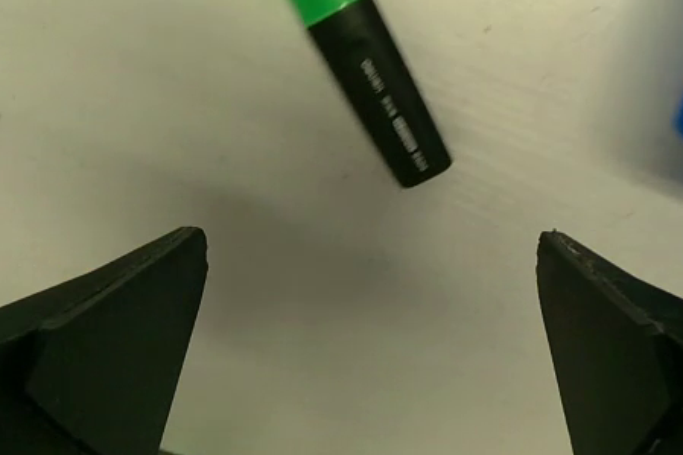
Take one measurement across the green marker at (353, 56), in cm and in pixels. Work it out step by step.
Physical size: about 2.5 cm
Edge pixels: (330, 70), (389, 36)
Apparent size = sqrt((389 - 330)^2 + (70 - 36)^2) = 68 px
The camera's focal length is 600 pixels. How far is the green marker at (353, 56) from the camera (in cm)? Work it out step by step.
Distance from the camera = focal length * physical size / apparent size = 600 * 2.5 / 68 = 22.1 cm
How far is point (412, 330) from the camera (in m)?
0.27
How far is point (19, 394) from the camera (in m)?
0.08
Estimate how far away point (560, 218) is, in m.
0.25
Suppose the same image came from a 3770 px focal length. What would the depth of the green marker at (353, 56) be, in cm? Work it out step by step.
Distance from the camera = focal length * physical size / apparent size = 3770 * 2.5 / 68 = 138.6 cm
